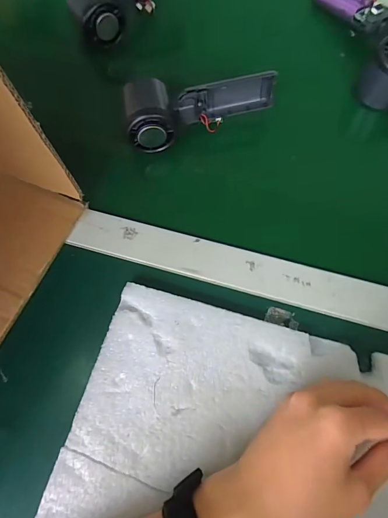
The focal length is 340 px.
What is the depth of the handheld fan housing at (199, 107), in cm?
36.6
